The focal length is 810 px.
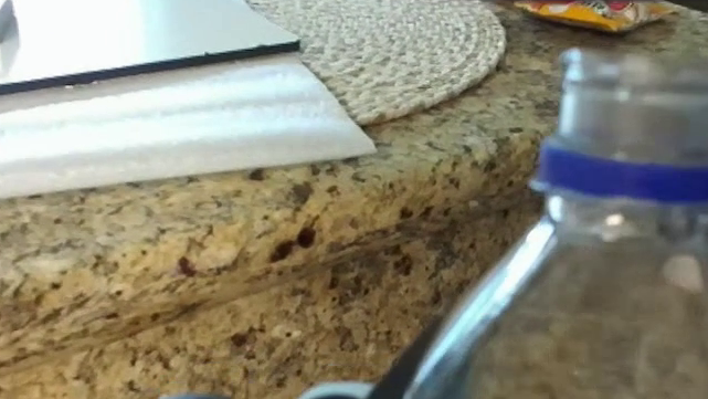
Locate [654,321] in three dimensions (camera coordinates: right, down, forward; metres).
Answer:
(0.052, 0.021, 0.134)

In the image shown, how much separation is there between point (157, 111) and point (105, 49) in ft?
0.308

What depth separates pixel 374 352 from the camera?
0.450 ft

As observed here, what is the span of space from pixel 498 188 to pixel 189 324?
15.2cm

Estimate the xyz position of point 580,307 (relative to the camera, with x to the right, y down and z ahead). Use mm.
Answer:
(39, 19, 137)

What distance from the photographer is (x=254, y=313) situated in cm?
34.3

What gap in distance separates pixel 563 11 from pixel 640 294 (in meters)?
0.425

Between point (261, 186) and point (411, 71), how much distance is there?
0.148 meters

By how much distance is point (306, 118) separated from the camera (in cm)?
36.8

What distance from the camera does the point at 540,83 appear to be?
0.453m

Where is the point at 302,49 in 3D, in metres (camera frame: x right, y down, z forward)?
(-0.029, -0.087, 0.487)

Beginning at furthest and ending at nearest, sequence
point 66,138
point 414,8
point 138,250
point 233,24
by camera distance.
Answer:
1. point 414,8
2. point 233,24
3. point 66,138
4. point 138,250

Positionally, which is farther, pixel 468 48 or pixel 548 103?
pixel 468 48

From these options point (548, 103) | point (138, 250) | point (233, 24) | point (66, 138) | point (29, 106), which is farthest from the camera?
point (233, 24)

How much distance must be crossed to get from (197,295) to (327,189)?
6.8 cm

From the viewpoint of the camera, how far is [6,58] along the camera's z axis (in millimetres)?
428

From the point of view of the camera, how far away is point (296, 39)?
462mm

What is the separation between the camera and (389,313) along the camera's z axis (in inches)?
15.22

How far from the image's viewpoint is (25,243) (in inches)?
11.84

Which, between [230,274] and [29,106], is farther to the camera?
[29,106]

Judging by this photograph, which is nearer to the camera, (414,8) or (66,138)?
(66,138)

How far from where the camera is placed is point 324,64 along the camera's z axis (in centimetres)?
46.4

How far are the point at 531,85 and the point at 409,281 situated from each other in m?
0.141
